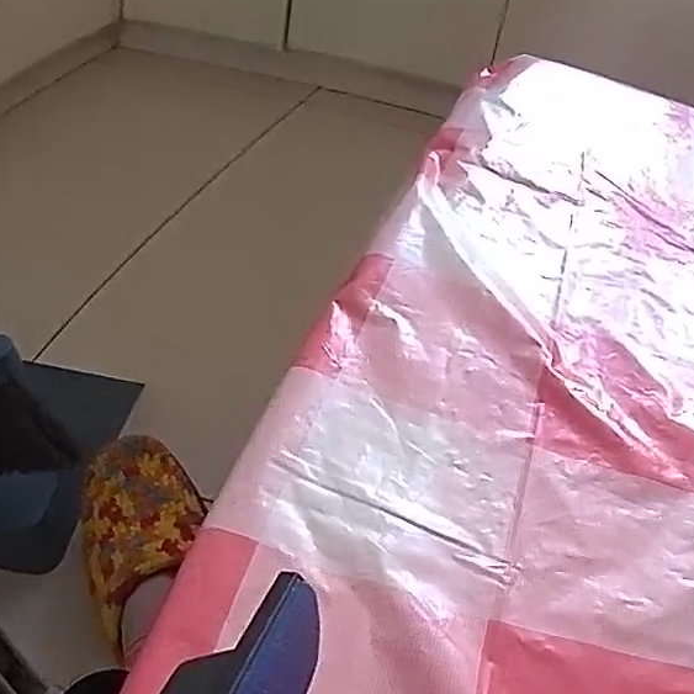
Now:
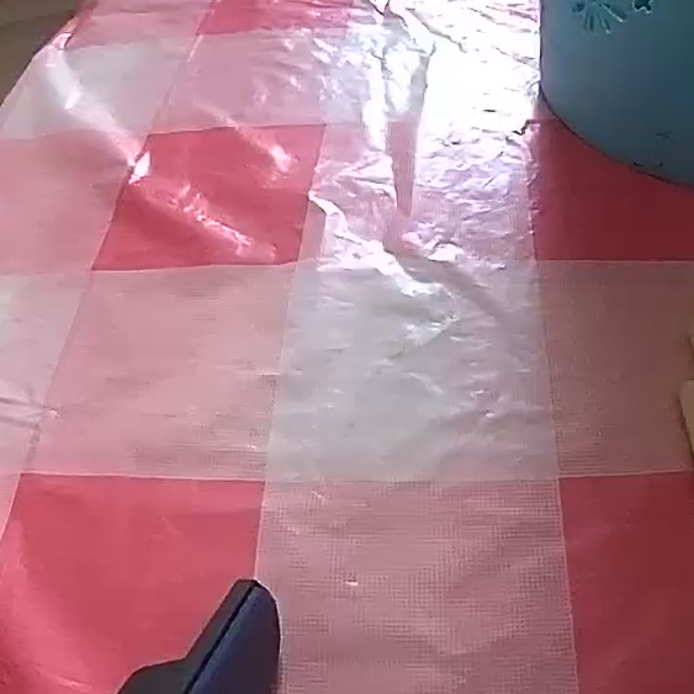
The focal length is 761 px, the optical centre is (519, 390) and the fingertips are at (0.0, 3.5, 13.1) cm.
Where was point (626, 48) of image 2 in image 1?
out of view
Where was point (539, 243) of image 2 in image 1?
out of view
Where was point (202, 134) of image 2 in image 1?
[603, 343]
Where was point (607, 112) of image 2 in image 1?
out of view
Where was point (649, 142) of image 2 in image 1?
out of view
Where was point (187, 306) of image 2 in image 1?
[625, 507]
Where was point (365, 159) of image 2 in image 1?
out of view
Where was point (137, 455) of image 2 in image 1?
[603, 630]
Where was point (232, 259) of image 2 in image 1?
[655, 476]
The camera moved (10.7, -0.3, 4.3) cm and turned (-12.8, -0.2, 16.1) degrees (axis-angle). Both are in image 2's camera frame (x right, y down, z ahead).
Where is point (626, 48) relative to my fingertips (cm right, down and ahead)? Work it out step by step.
Match in image 1: out of view, so can't triangulate
Depth ≈ 16.9 cm
Right of the camera ≈ 2.6 cm
Down from the camera ≈ -8.2 cm
Offset = (right, down, depth) - fingertips = (2.6, -8.2, 16.9) - (0.0, 3.5, 13.1) = (2.6, -11.7, 3.8) cm
Between the fingers? no
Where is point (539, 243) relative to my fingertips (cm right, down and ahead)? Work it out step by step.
Match in image 1: out of view, so can't triangulate
Depth ≈ 17.8 cm
Right of the camera = (x - centre x) × depth / focal length = (539 - 519) × 17.8 / 761 = 0.5 cm
Down from the camera = (y - centre y) × depth / focal length = (243 - 390) × 17.8 / 761 = -3.4 cm
Offset = (right, down, depth) - fingertips = (0.5, -3.4, 17.8) - (0.0, 3.5, 13.1) = (0.5, -6.9, 4.7) cm
Between the fingers? no
